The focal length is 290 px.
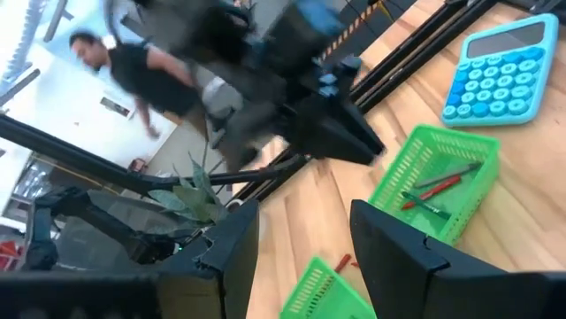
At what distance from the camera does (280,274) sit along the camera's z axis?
55.4 centimetres

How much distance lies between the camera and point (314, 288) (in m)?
0.445

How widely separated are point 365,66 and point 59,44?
14.638 feet

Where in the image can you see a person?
[133, 70]

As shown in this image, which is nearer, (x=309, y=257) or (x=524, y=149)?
(x=524, y=149)

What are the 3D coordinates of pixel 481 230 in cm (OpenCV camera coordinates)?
(23.9, 8.2, 33.6)

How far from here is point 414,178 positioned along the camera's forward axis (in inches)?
16.62

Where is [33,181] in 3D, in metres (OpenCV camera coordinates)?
(-3.414, 0.275, 3.937)

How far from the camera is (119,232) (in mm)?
760

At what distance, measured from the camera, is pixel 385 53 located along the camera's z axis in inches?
24.52

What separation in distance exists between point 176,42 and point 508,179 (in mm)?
389

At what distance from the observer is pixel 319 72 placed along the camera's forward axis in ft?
0.878

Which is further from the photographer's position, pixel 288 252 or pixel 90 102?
pixel 90 102

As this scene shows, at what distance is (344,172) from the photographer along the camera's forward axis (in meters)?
0.554

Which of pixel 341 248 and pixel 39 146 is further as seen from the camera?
pixel 39 146

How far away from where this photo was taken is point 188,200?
55.1 cm

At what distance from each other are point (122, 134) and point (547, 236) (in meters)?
4.954

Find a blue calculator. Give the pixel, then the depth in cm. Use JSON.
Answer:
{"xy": [496, 70], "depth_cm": 38.4}

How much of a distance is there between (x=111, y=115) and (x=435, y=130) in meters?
4.798
